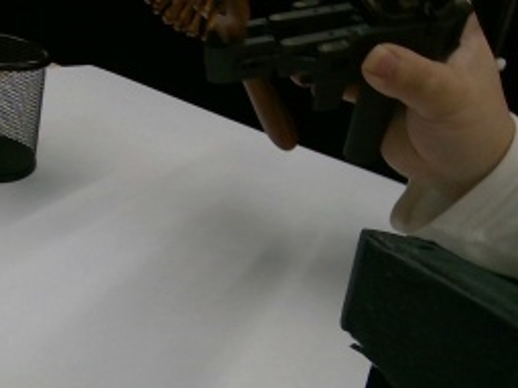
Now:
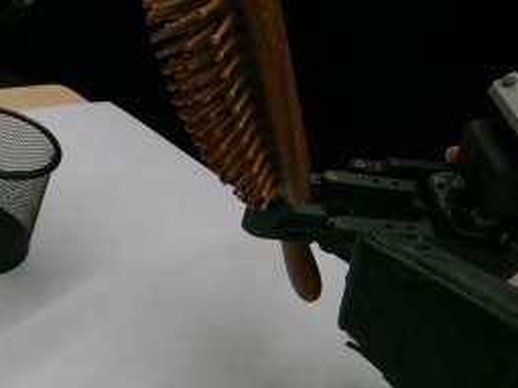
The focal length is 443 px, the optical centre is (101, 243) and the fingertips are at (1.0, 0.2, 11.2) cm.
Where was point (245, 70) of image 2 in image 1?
out of view
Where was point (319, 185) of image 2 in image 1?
[266, 25]
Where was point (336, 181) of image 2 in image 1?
[280, 20]
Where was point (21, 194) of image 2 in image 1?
[21, 107]
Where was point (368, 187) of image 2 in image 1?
[310, 16]
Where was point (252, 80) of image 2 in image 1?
out of view
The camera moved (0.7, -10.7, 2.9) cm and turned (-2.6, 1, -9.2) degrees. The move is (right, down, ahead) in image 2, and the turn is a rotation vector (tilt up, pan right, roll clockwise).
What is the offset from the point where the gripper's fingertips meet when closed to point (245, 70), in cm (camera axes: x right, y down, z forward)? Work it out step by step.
Match in image 1: out of view, so can't triangulate
Estimated depth ≈ 16.6 cm
Right of the camera = (x − centre x) × depth ÷ focal length = (245 − 101) × 16.6 ÷ 443 = 5.4 cm
Down from the camera = (y − centre y) × depth ÷ focal length = (70 − 243) × 16.6 ÷ 443 = -6.5 cm
Offset = (right, down, depth) − fingertips = (5.4, -6.5, 16.6) − (1.0, 0.2, 11.2) = (4.4, -6.7, 5.4) cm
Between the fingers? no
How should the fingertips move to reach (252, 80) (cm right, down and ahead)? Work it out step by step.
Match in image 1: out of view, so can't triangulate
Estimated depth ≈ 16.7 cm
Right of the camera = (x − centre x) × depth ÷ focal length = (252 − 101) × 16.7 ÷ 443 = 5.7 cm
Down from the camera = (y − centre y) × depth ÷ focal length = (80 − 243) × 16.7 ÷ 443 = -6.1 cm
Offset = (right, down, depth) − fingertips = (5.7, -6.1, 16.7) − (1.0, 0.2, 11.2) = (4.7, -6.3, 5.5) cm
Between the fingers? no
